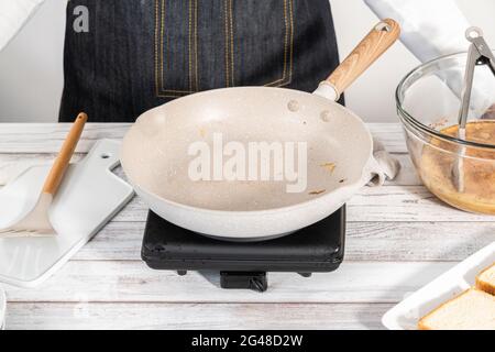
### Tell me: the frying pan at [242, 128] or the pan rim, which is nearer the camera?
the pan rim

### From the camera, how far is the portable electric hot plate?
1.24 m

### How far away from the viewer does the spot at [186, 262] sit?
1.25 m

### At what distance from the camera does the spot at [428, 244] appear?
1.34 m

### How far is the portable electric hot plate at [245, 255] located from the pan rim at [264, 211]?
0.08 m

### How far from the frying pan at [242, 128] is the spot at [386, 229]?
0.22 m

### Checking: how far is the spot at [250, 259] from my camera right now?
1.24 m

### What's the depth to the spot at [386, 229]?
1.38 m

